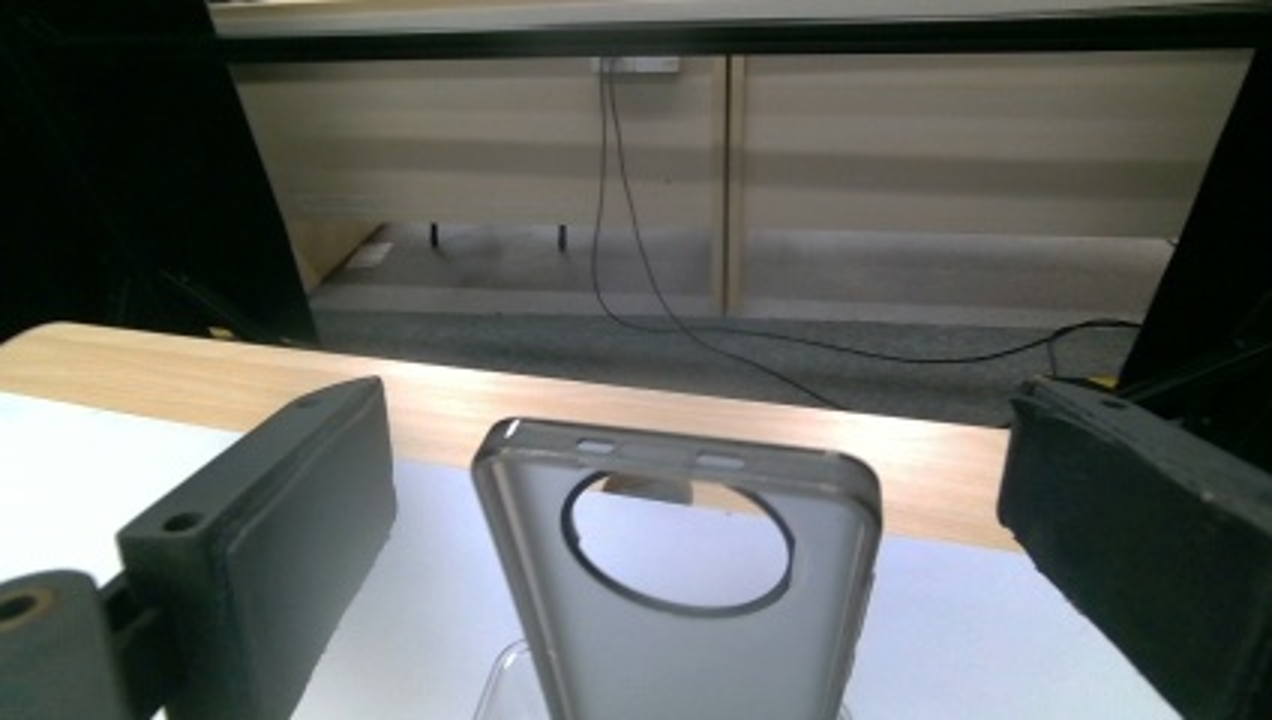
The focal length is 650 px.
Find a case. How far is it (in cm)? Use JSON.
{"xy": [679, 616], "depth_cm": 15.9}
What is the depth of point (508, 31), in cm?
90.0
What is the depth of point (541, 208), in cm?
149.6
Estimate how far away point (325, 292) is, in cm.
190.1
